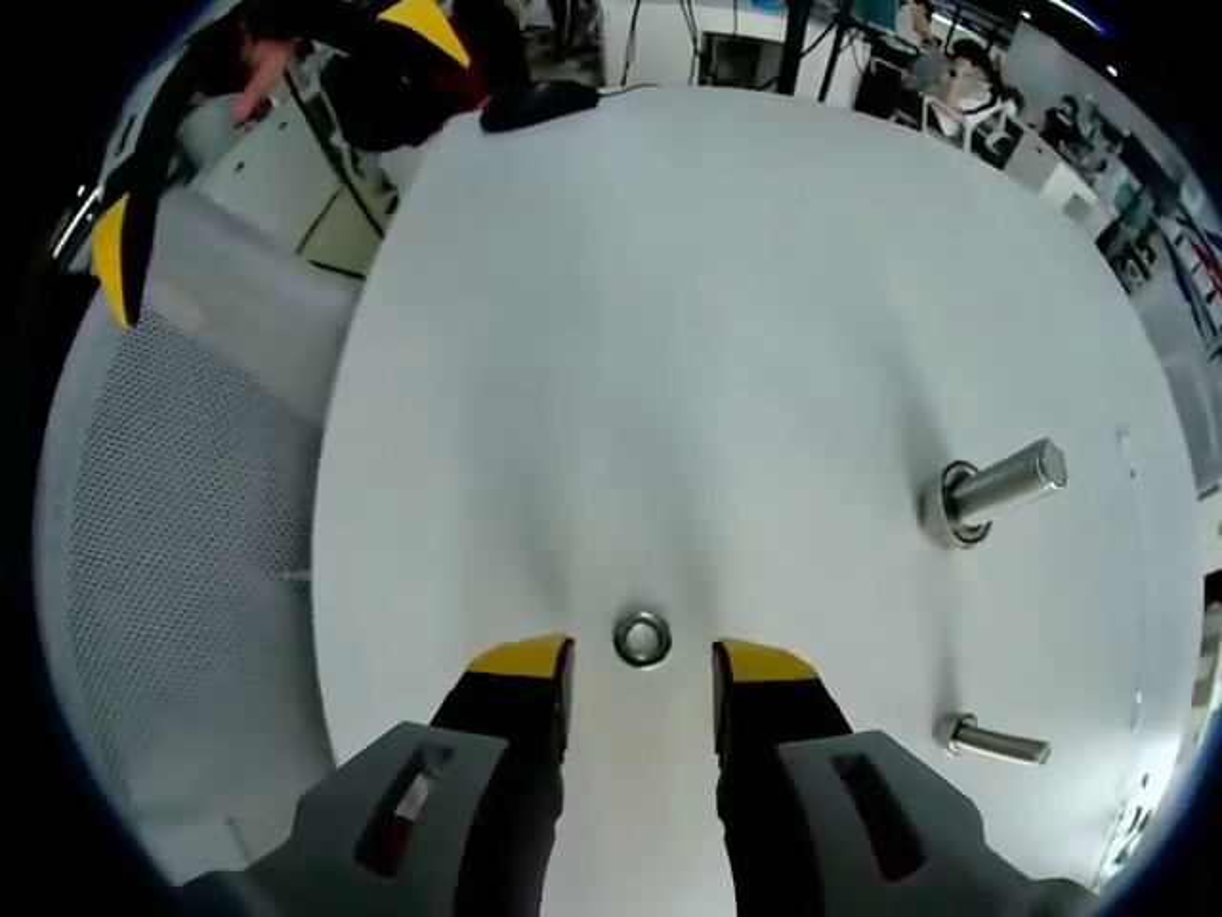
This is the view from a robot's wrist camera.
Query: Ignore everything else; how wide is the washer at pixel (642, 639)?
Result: 0.019 m
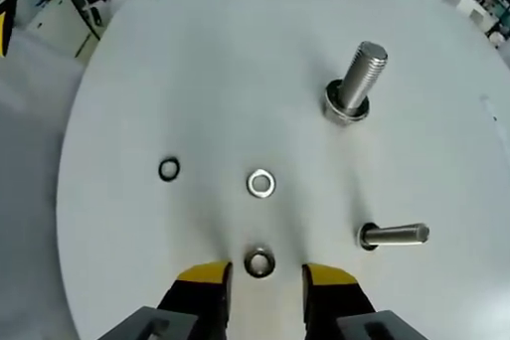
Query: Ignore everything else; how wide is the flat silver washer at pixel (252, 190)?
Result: 0.019 m
